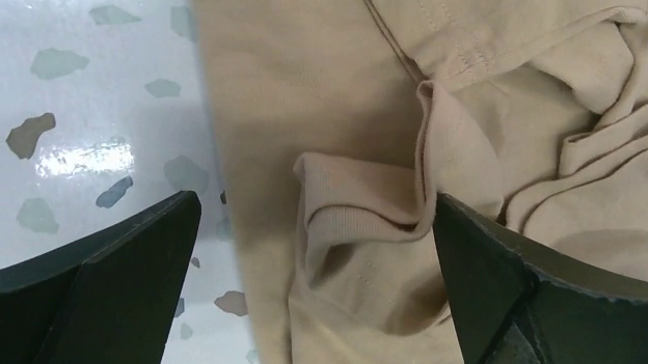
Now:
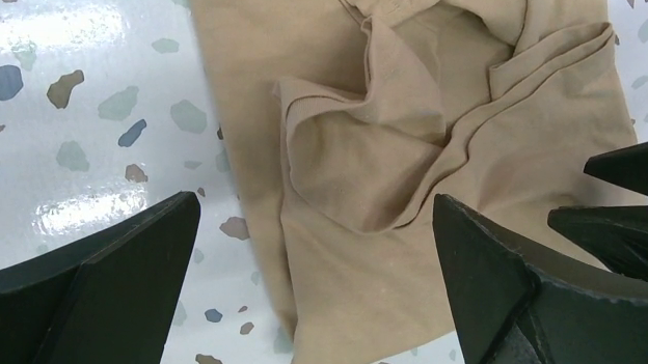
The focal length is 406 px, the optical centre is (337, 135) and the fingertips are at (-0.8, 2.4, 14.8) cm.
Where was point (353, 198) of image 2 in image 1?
[378, 288]
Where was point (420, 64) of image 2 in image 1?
[483, 142]
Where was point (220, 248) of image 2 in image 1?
[213, 323]
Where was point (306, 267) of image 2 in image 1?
[312, 359]
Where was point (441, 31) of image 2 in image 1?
[514, 92]
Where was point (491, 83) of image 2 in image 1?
[562, 157]
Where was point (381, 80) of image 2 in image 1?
[435, 172]
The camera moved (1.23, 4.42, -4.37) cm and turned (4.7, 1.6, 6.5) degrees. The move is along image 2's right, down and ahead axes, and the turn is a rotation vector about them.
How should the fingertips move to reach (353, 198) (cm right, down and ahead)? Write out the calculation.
Same point in image 1: (378, 288)
Lens distortion: small
Corrected for the turn = (378, 288) rotated by (-4.7, -1.6, -6.5) degrees = (387, 321)
Parallax in y = 321 − 198 = 123 px
Pixels from centre = 321 − 135 = 186 px
Depth = (focal length × move down − pixels from centre × move ahead) / parallax = (406 × 4.42 − 186 × (-4.37)) / 123 = (1794.52 − (-812.82)) / 123 = 2607.34 / 123 = 21.2 cm
Right of the camera = (x − centre x) × depth / focal length = (353 − 337) × 21.2 / 406 = 0.8 cm
Down from the camera = (y − centre y) × depth / focal length = (198 − 135) × 21.2 / 406 = 3.3 cm
From the fingertips = (right, down, depth) − fingertips = (0.8, 3.3, 21.2) − (-0.8, 2.4, 14.8) = (1.6, 0.9, 6.4) cm
Between the fingers? no
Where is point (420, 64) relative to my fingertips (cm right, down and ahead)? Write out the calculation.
Same point in image 1: (483, 142)
Lens distortion: small
Corrected for the turn = (483, 142) rotated by (-4.7, -1.6, -6.5) degrees = (473, 159)
Parallax in y = 159 − 64 = 95 px
Pixels from centre = 159 − 135 = 24 px
Depth = (focal length × move down − pixels from centre × move ahead) / parallax = (406 × 4.42 − 24 × (-4.37)) / 95 = (1794.52 − (-104.88)) / 95 = 1899.4 / 95 = 20.0 cm
Right of the camera = (x − centre x) × depth / focal length = (420 − 337) × 20.0 / 406 = 4.1 cm
Down from the camera = (y − centre y) × depth / focal length = (64 − 135) × 20.0 / 406 = -3.5 cm
From the fingertips = (right, down, depth) − fingertips = (4.1, -3.5, 20.0) − (-0.8, 2.4, 14.8) = (4.9, -5.9, 5.2) cm
Between the fingers? no
